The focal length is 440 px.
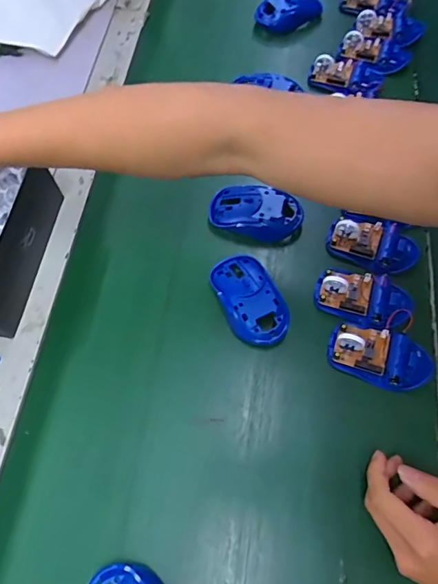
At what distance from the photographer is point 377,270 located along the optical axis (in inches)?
19.08

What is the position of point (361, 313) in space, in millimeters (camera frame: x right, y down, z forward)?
(146, 22, 457)

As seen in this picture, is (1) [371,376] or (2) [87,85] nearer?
(1) [371,376]

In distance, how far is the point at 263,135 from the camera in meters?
0.315

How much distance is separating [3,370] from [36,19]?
1.650 feet

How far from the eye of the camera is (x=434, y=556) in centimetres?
31.7

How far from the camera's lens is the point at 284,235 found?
0.497 meters

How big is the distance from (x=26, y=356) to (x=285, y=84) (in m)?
0.450

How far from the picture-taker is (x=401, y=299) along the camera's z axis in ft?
1.509

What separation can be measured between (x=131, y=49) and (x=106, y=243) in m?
0.302

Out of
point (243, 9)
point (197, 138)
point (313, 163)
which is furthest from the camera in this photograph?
point (243, 9)

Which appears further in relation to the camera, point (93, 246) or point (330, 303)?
point (93, 246)

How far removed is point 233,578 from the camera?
374 millimetres

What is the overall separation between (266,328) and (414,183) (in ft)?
0.702

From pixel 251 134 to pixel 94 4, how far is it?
20.07 inches

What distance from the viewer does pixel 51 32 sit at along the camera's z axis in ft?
2.067

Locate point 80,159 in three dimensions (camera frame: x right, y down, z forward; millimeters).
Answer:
(-114, -109, 364)

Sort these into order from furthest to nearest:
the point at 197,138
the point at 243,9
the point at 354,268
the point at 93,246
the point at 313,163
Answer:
the point at 243,9 → the point at 93,246 → the point at 354,268 → the point at 197,138 → the point at 313,163

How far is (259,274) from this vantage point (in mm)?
460

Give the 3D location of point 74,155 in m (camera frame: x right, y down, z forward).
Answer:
(-0.117, -0.111, 0.360)

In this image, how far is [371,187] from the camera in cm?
29.1

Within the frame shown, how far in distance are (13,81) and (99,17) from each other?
16.0 cm

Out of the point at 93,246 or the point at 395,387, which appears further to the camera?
the point at 93,246
